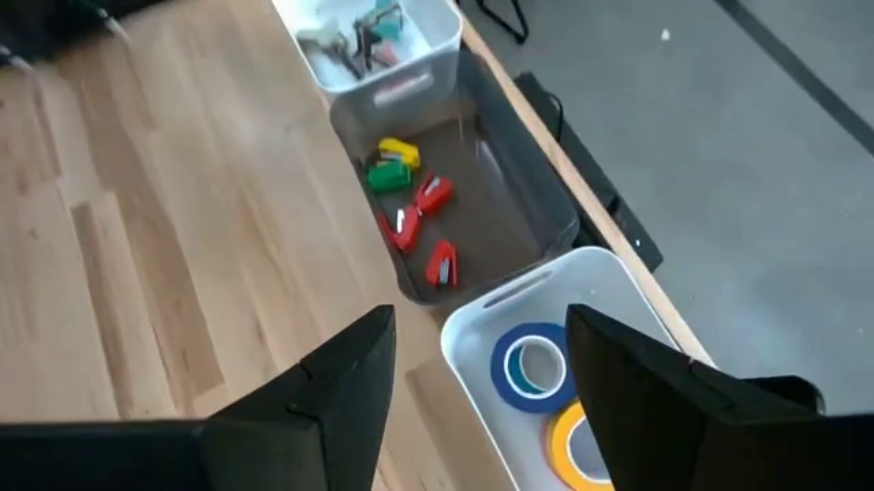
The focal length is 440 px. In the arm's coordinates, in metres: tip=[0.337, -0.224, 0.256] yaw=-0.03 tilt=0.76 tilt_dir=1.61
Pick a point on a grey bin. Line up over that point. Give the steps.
Grey bin: pixel (546, 205)
Where the gripper would land: (478, 395)
Gap right in the image: about 0.060 m
Gap up in the image: about 0.149 m
Image right, in the arm's axes = (cos(yaw), sin(yaw)) = (cos(-0.03), sin(-0.03)) = (1.000, -0.030)
Image up, in the arm's axes = (-sin(yaw), cos(yaw)) = (0.030, 1.000)
Move = gap right * image right + gap up * image up = 0.060 * (1.000, -0.030) + 0.149 * (0.030, 1.000) = (0.064, 0.147) m
Target = tip + move = (0.337, -0.224) + (0.064, 0.147) = (0.401, -0.077) m
Distance to move = sqrt(0.064^2 + 0.147^2) = 0.160 m
Already lined up (within 0.02 m)? 0.160 >= 0.02, so no
